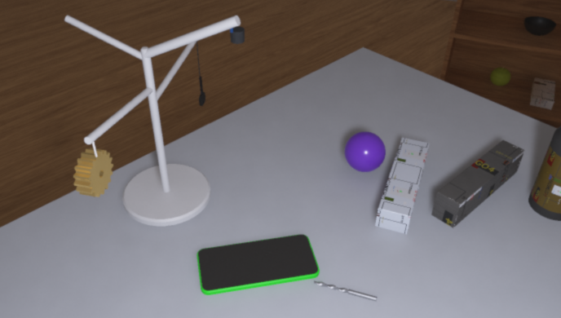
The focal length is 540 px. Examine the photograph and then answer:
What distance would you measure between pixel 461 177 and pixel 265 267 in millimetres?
327

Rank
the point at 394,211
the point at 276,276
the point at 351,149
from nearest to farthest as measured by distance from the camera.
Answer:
the point at 276,276 → the point at 394,211 → the point at 351,149

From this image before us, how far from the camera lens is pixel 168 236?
0.775 meters

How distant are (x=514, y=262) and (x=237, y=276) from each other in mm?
379

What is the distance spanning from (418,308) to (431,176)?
0.270 meters

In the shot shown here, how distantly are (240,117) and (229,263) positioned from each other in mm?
364

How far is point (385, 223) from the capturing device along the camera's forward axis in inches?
30.97

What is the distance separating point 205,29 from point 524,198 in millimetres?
559

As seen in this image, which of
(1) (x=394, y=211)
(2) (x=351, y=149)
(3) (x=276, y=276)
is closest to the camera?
(3) (x=276, y=276)

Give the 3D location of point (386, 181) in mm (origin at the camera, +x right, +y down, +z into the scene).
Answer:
(171, 36, 877)

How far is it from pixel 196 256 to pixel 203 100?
300 mm

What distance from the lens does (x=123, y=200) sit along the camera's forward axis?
814 millimetres

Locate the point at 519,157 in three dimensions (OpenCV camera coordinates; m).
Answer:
(0.384, -0.002, 0.870)

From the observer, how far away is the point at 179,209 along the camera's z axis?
0.797 m

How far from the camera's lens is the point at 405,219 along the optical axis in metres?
0.768

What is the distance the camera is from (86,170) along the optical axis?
60.0cm

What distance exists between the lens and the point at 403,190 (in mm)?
805

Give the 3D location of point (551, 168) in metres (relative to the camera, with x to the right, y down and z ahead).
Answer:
(0.388, 0.013, 0.776)

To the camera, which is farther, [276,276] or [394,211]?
[394,211]

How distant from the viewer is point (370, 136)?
0.861 m

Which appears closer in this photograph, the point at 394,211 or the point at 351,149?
the point at 394,211

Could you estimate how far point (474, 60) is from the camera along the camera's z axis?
2441mm
